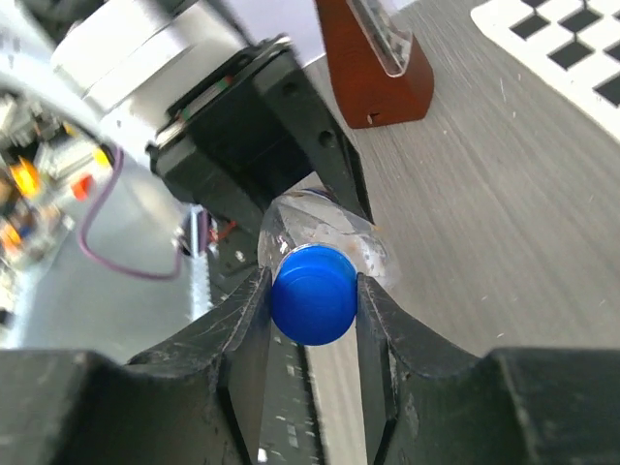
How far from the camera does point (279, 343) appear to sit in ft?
1.427

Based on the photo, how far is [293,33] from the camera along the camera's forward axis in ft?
2.253

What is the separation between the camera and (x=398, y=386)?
6.6 centimetres

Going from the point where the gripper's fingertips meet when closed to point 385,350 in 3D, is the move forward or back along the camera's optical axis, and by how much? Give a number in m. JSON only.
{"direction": "back", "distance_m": 0.070}

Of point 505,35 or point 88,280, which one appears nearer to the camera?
point 505,35

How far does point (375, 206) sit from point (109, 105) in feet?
1.136

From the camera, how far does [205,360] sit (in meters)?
0.072

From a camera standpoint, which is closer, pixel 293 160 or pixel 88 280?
pixel 293 160

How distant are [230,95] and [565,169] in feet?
1.092

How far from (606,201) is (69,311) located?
69.7cm

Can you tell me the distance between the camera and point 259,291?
0.397 ft

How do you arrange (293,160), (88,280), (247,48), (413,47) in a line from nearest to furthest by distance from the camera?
(247,48) < (293,160) < (413,47) < (88,280)

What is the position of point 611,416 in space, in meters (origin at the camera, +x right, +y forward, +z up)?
(0.022, 0.030, -0.013)

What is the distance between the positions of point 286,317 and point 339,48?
1.262 feet

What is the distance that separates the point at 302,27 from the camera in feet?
2.231

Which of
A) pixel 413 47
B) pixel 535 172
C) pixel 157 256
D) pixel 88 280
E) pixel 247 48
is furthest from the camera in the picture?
pixel 88 280

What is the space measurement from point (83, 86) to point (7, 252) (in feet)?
2.460

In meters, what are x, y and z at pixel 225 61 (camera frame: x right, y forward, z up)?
(-0.038, 0.191, 0.078)

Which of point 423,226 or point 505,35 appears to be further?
point 505,35

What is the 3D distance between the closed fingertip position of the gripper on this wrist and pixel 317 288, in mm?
16

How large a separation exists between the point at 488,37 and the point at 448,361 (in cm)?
55.0

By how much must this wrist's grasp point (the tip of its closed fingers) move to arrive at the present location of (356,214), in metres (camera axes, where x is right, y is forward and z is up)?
(0.024, 0.074, 0.027)

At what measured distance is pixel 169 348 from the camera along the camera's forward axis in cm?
8.0

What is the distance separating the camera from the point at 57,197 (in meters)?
0.854

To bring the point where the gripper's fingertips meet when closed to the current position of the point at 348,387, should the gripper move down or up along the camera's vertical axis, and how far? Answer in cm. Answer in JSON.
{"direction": "down", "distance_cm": 12.4}

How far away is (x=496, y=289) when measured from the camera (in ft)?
1.172

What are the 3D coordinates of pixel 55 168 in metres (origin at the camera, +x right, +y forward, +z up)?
(-0.559, 0.931, 0.142)
